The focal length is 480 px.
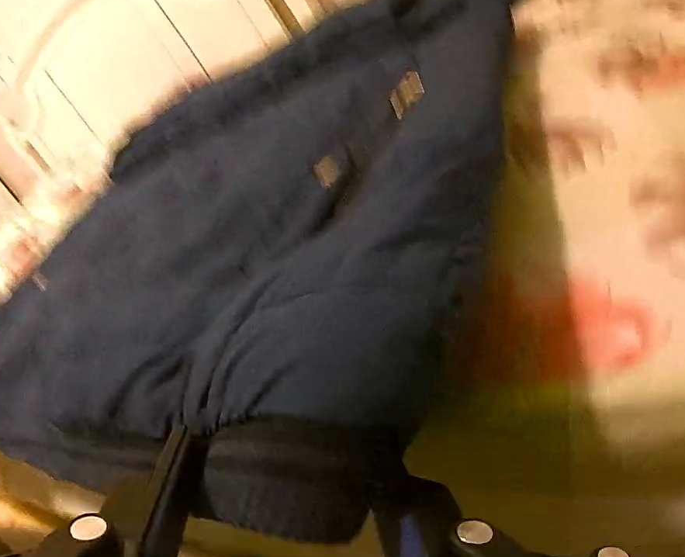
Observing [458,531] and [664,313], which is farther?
[664,313]

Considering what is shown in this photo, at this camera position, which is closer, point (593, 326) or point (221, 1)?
point (593, 326)

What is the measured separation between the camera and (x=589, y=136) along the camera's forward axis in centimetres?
19.1

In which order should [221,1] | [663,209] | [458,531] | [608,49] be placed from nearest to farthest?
[458,531], [663,209], [608,49], [221,1]

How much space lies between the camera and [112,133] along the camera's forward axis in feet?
5.563

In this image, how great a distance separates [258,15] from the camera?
127.2cm

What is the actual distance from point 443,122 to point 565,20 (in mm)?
237

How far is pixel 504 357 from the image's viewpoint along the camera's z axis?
0.137 m

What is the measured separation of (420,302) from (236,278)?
0.097 m

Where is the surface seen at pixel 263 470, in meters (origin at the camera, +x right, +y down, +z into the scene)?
(-0.017, 0.043, 0.101)

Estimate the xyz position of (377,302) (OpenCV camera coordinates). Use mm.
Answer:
(9, 6, 126)

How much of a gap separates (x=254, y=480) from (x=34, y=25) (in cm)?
208.5

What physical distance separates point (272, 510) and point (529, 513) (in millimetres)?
88

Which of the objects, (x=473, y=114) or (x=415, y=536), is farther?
(x=473, y=114)

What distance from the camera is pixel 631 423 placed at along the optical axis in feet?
0.355

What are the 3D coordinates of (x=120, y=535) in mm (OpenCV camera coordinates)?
(-41, 49, 75)

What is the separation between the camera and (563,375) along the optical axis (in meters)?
0.122

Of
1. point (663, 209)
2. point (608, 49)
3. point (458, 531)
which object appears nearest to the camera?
point (458, 531)

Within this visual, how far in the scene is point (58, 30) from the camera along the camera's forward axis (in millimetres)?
1385

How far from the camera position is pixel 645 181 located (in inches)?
6.11

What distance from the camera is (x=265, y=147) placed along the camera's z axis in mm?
312

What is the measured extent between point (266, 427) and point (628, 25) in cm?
35.3

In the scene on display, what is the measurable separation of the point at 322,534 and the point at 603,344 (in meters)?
0.091
